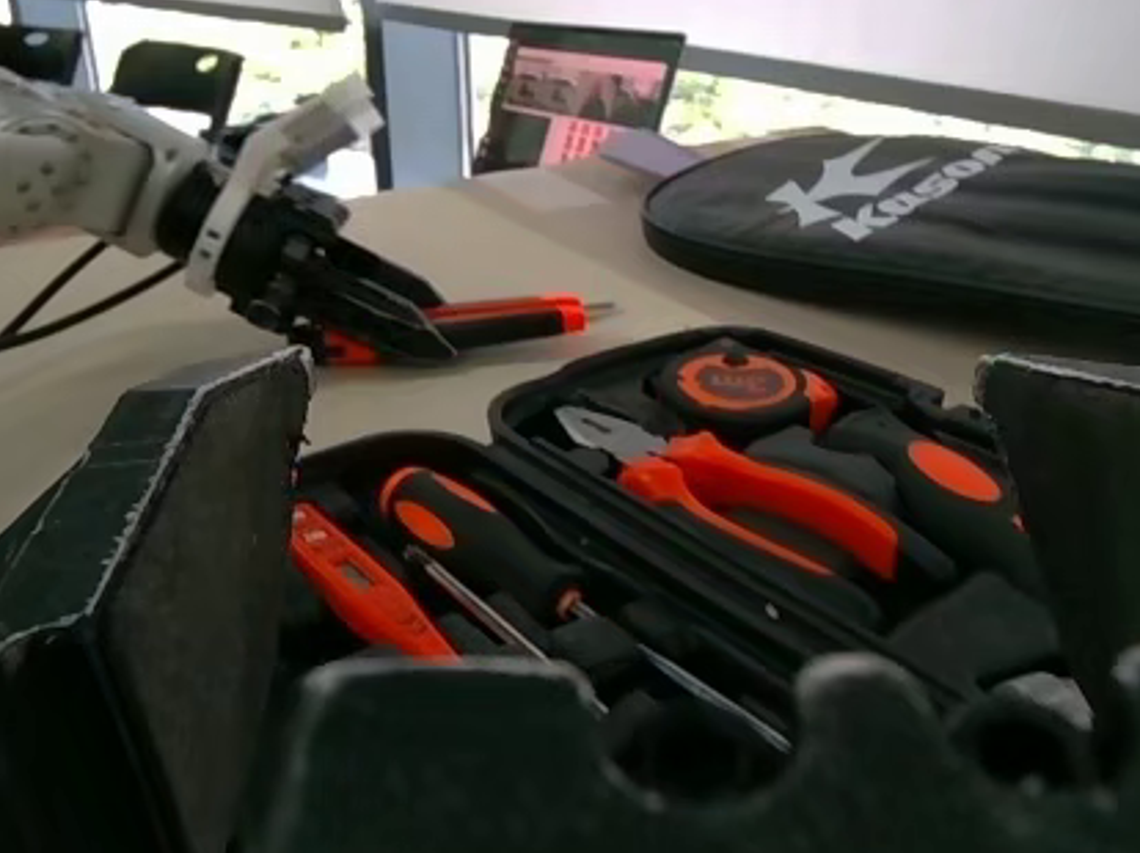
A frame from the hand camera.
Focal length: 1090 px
Operator: Tell me the width of the handle at (433, 510) in the real world.
Robot: 0.021 m
Operator: How far into the scene is the handle at (433, 510), counting from the camera?
Robot: 0.327 m
